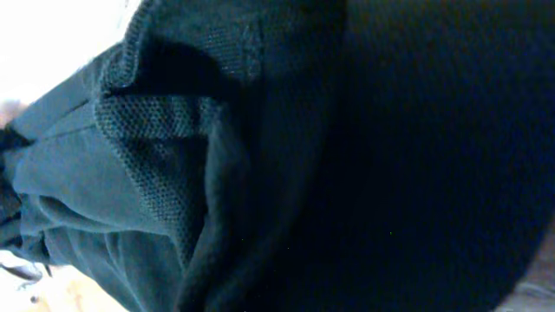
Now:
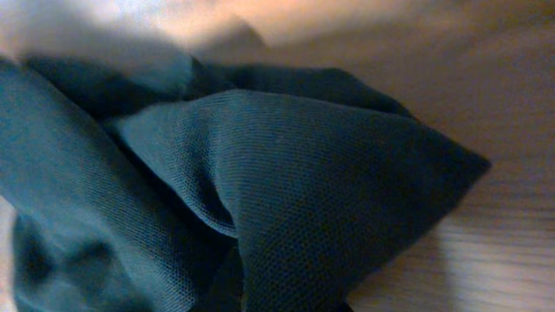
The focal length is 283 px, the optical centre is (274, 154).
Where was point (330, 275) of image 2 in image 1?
on the gripper
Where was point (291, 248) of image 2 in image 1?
on the gripper
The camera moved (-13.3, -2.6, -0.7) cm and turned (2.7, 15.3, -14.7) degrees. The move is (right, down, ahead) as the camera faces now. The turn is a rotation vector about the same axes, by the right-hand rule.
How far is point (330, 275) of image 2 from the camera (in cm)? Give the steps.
Same point in image 1: it moves with the camera, so can't triangulate
Depth by eye ≈ 7.0 cm
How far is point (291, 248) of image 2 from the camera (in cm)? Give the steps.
Same point in image 1: it moves with the camera, so can't triangulate
Depth by eye ≈ 7.1 cm
